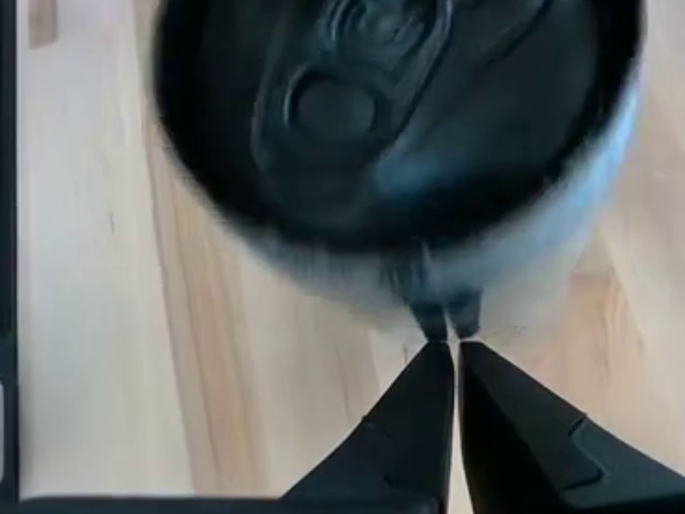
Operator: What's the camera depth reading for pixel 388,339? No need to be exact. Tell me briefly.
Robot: Roughly 21 cm.
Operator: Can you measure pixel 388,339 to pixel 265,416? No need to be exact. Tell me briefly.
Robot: I'd say 5 cm.
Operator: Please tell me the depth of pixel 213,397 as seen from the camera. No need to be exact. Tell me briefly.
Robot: Close to 23 cm.
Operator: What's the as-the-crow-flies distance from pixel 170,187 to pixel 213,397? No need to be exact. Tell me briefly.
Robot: I get 9 cm.
